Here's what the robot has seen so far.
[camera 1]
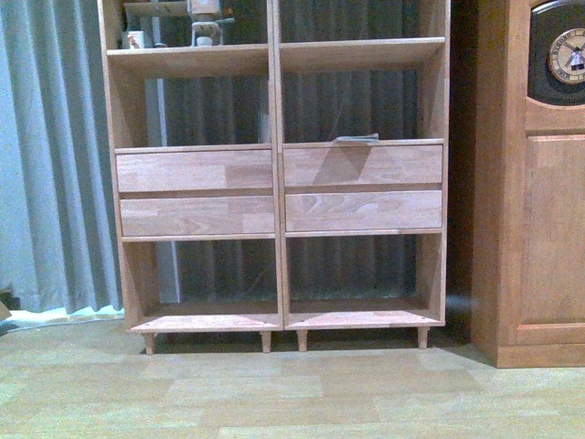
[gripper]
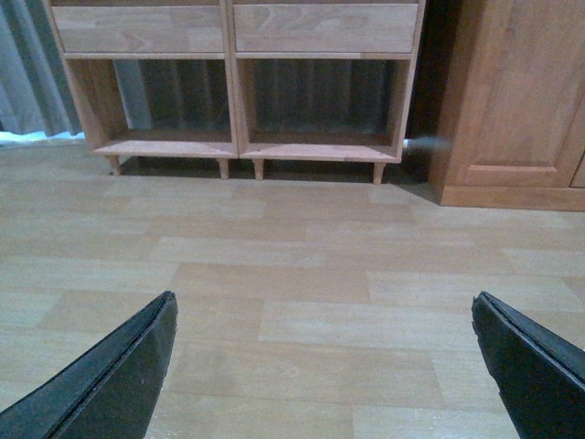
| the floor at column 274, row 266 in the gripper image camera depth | 95.8 cm |
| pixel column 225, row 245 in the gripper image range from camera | 103.5 cm |
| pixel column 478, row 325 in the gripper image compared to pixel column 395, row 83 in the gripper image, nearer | pixel column 478, row 325 in the gripper image |
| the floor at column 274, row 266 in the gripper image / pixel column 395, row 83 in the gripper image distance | 83.4 cm |
